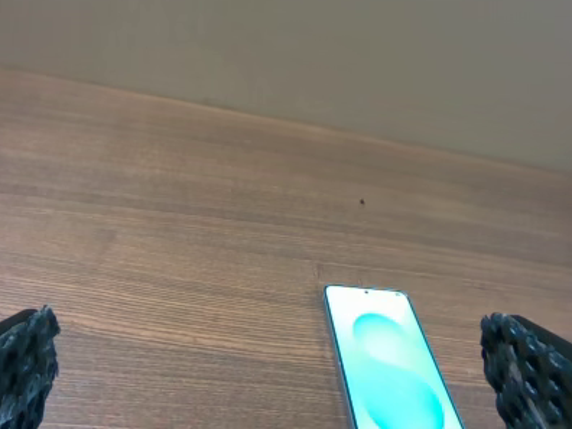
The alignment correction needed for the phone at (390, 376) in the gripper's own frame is 7.2 cm right and 17.5 cm down.
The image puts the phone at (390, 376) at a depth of 29.6 cm.
